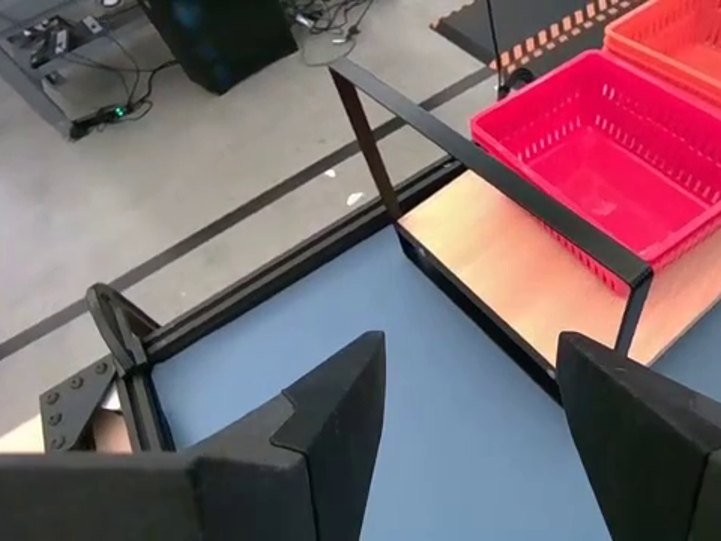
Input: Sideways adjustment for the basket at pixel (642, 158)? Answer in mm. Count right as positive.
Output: +141
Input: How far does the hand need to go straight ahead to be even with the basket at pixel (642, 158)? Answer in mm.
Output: 254
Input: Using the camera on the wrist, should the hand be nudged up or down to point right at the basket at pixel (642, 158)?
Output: up
